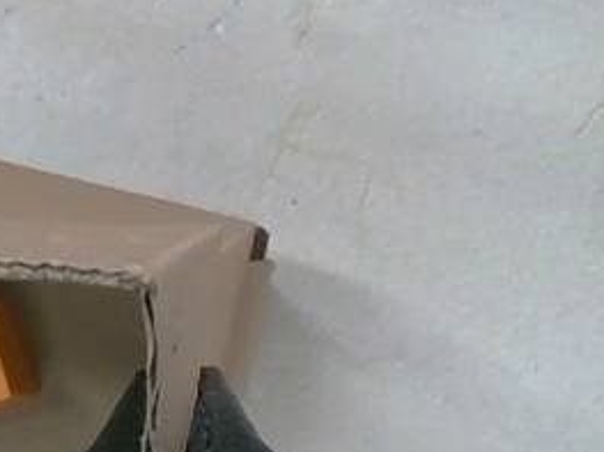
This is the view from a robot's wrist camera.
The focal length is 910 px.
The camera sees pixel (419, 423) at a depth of 24.9 centimeters.
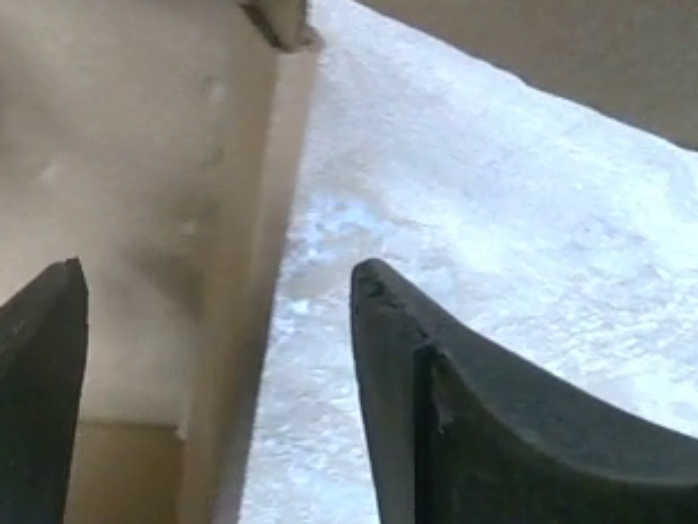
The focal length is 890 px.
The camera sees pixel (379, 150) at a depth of 16.8 centimeters.
